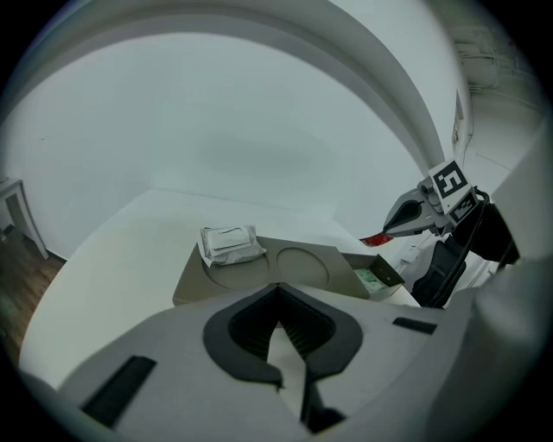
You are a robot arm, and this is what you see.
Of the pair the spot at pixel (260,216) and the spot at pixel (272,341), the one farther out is the spot at pixel (260,216).
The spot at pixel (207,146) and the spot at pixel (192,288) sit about 417 millimetres from each other.
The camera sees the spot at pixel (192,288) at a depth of 99 millimetres.
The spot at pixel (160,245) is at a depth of 191 millimetres.
